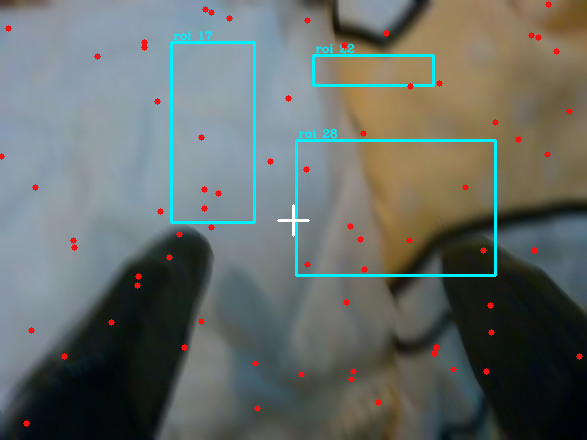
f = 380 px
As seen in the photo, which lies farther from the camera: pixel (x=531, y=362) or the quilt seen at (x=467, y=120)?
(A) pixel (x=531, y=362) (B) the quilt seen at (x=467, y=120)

B

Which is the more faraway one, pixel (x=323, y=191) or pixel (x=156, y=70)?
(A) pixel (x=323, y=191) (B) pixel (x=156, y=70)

B

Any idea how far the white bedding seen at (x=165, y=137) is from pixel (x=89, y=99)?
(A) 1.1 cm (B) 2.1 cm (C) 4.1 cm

C

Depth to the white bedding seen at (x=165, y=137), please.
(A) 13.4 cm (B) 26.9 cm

A

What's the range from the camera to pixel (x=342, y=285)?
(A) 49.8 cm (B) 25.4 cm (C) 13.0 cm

C

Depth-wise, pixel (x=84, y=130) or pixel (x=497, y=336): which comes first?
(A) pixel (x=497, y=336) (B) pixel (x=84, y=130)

A

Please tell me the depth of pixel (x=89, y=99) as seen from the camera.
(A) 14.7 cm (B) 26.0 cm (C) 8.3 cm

A

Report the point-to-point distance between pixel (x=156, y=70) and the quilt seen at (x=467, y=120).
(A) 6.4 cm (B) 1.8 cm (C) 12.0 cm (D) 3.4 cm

C

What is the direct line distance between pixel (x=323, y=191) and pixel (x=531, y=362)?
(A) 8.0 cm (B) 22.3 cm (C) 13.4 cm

A

